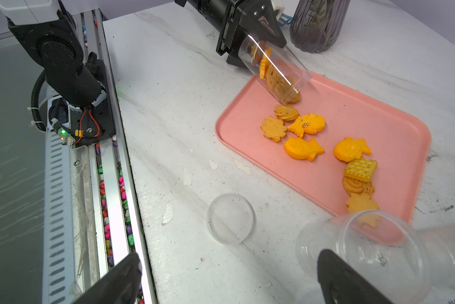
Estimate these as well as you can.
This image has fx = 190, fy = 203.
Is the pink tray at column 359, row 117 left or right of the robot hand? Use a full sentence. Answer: To line up with the pink tray at column 359, row 117, the gripper must shift right.
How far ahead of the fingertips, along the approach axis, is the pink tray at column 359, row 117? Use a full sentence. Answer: The approach-axis offset between the TCP and the pink tray at column 359, row 117 is 26.3 cm.
